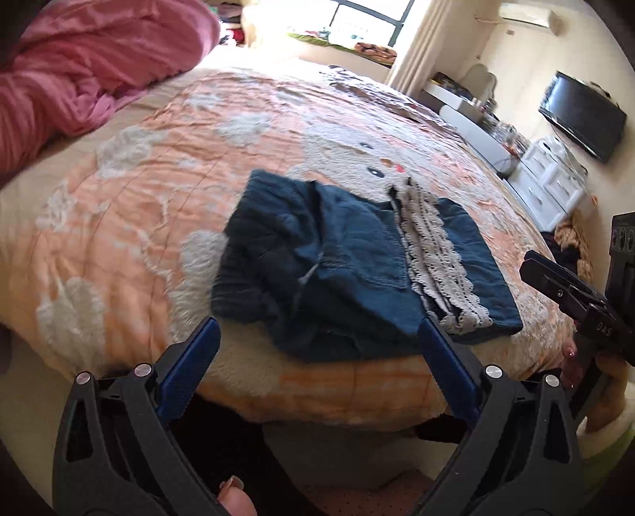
How far does pixel (363,376) lie from the point of view of this shot?
~17.2cm
How far does pixel (322,310) lie from the point of view of this shot?
~15.2cm
How far does pixel (249,167) lie from the point of view of this shot?
~29.2cm
How far does pixel (223,154) lie from the point of view of this shot?
~29.5cm
How far does pixel (268,135) lie from the point of view of this shot?
~36.1cm
How far does pixel (229,399) lie from the point of view of this shot?
~14.5cm
In this picture, how far from the camera is pixel (380,420)?
~18.7cm
